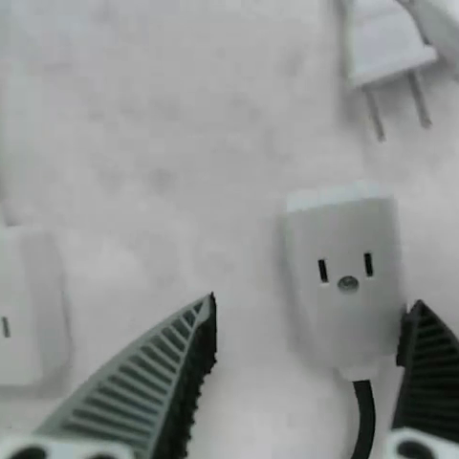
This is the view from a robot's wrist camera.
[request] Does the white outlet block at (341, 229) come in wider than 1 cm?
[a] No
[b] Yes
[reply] b
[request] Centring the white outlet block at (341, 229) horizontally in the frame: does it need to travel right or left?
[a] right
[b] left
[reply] b
